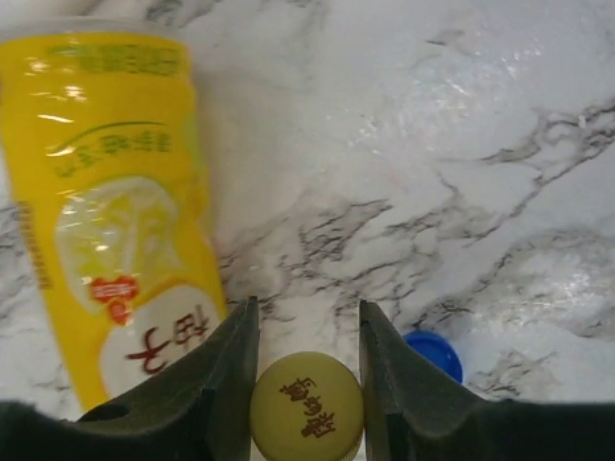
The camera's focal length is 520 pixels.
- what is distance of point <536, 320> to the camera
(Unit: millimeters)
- 199 mm
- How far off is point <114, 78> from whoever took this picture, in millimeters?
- 156 mm
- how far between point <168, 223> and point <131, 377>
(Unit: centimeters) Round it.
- 5 cm
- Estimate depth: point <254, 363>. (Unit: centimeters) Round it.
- 14 cm
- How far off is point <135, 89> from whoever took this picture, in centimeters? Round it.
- 16 cm
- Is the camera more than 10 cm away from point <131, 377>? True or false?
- true
